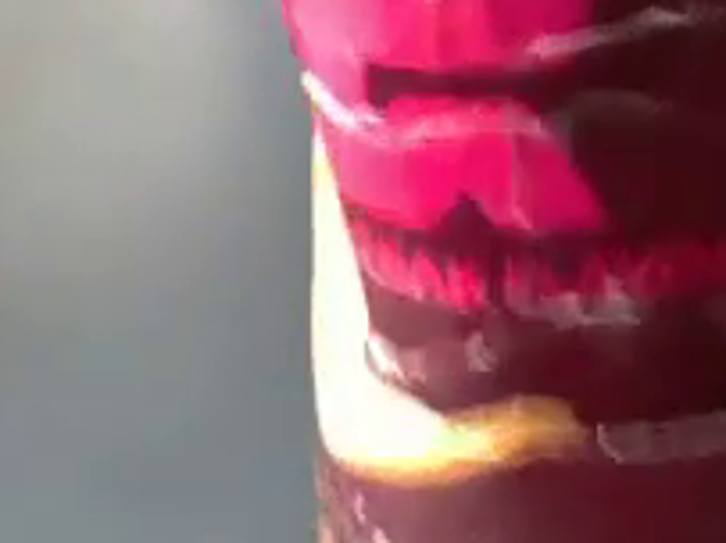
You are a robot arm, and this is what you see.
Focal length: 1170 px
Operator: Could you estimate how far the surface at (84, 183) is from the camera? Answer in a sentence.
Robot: The distance from the camera to the surface at (84, 183) is 9.9 inches.
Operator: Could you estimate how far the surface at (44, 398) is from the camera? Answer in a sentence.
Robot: The distance from the camera to the surface at (44, 398) is 8.3 inches.
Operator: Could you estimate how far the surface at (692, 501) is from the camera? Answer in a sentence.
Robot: The distance from the camera to the surface at (692, 501) is 3.4 inches.
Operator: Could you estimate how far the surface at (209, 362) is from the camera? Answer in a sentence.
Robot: The distance from the camera to the surface at (209, 362) is 8.3 inches.
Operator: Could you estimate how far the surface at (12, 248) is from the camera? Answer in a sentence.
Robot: The distance from the camera to the surface at (12, 248) is 9.4 inches.
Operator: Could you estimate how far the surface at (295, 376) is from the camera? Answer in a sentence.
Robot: The distance from the camera to the surface at (295, 376) is 8.1 inches.
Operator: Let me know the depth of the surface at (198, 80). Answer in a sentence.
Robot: The camera sees the surface at (198, 80) at a depth of 10.7 inches.
